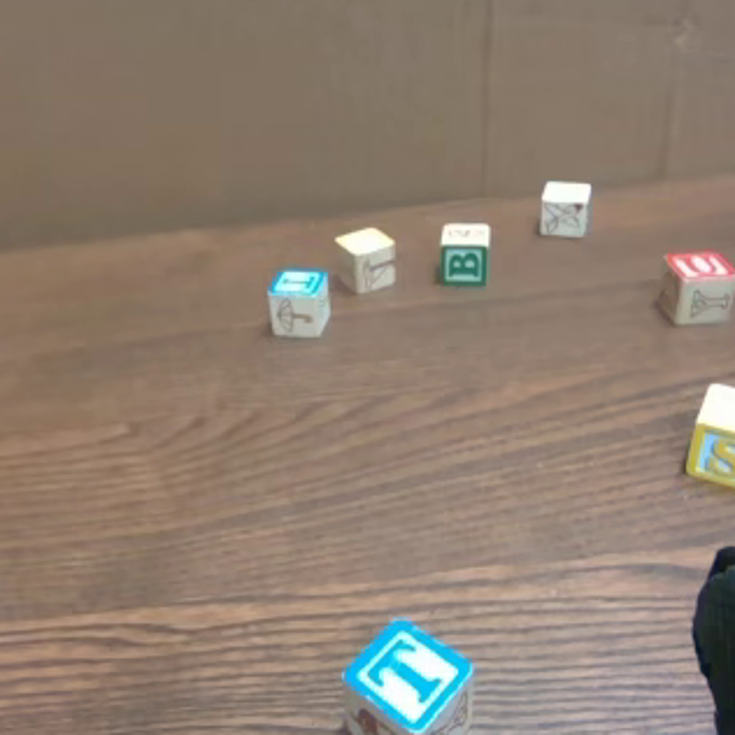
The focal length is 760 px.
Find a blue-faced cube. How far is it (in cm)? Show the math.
Pixel: (405, 678)
Edge pixels: (345, 678), (471, 678)
Size in the image = 471 - 345 = 126 px
Real size ≈ 3.8 cm
Distance from the camera = focal length * real size / size in the image = 760 * 3.8 / 126 = 22.9 cm
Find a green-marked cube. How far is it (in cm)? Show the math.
Pixel: (464, 236)
Edge pixels: (465, 224), (465, 284)
Size in the image = 284 - 224 = 60 px
Real size ≈ 4.0 cm
Distance from the camera = focal length * real size / size in the image = 760 * 4.0 / 60 = 50.7 cm
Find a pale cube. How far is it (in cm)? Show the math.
Pixel: (696, 296)
Edge pixels: (697, 252), (697, 324)
Size in the image = 324 - 252 = 72 px
Real size ≈ 4.1 cm
Distance from the camera = focal length * real size / size in the image = 760 * 4.1 / 72 = 43.3 cm
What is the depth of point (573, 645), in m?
0.266
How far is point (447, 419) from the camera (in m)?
0.382
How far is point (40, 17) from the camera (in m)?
0.570
